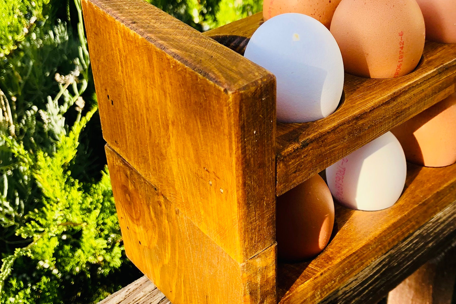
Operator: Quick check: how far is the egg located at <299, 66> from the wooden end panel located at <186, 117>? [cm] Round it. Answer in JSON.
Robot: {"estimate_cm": 6}
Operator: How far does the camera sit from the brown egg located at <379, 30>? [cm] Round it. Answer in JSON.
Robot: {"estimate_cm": 37}
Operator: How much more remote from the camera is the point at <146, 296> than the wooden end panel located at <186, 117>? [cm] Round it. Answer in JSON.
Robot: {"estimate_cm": 9}
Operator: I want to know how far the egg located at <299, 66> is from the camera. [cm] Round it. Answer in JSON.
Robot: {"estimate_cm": 34}
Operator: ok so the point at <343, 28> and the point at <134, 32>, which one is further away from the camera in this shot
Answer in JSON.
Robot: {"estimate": "point at <343, 28>"}
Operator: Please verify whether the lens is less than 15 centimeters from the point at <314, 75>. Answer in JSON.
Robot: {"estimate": false}
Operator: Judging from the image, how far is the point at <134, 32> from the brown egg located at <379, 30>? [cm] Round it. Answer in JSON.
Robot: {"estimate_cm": 12}
